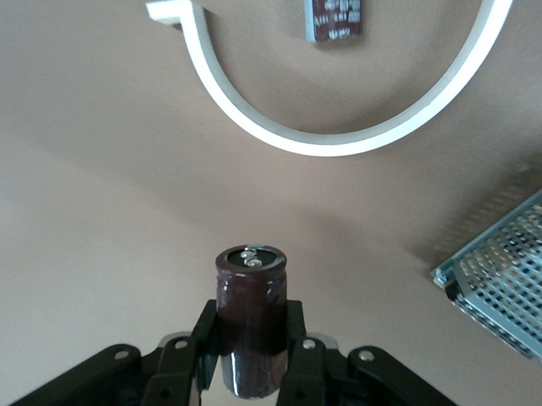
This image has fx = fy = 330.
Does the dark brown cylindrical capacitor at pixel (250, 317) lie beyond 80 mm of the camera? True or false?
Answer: true
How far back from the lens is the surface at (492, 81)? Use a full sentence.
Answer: The surface at (492, 81) appears at a camera distance of 178 mm.
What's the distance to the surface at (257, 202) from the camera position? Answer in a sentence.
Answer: The camera's distance to the surface at (257, 202) comes out to 242 mm.
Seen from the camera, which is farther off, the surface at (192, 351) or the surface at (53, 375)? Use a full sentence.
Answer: Of the surface at (192, 351) and the surface at (53, 375), the one sitting further away is the surface at (53, 375).
